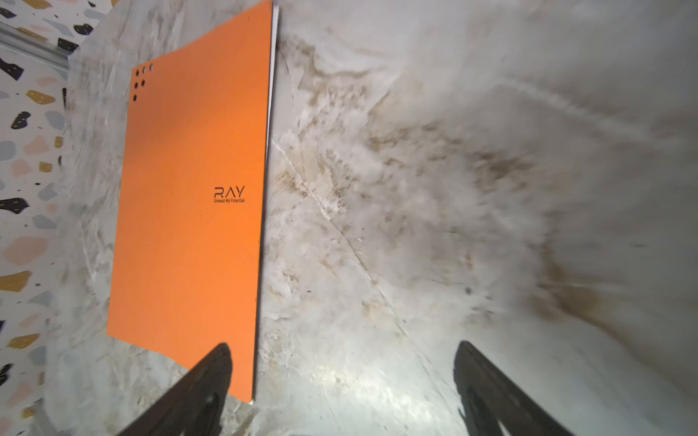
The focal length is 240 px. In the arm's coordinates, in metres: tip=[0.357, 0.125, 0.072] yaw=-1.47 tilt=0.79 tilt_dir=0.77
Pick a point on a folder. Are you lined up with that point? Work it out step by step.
Folder: pixel (188, 227)
Where the gripper would land if it went straight down: (391, 319)
Error right in the image ≈ -0.209 m
Error up in the image ≈ 0.058 m
Image right, in the arm's axes = (cos(yaw), sin(yaw)) = (cos(-1.47), sin(-1.47)) = (0.101, -0.995)
Image up, in the arm's axes = (-sin(yaw), cos(yaw)) = (0.995, 0.101)
Move = error right * image right + error up * image up = -0.209 * (0.101, -0.995) + 0.058 * (0.995, 0.101) = (0.037, 0.214) m
Goal = tip + move = (0.357, 0.125) + (0.037, 0.214) = (0.394, 0.339) m
Distance to move = sqrt(0.037^2 + 0.214^2) = 0.217 m
Lined up (within 0.02 m)? 0.217 >= 0.02, so no
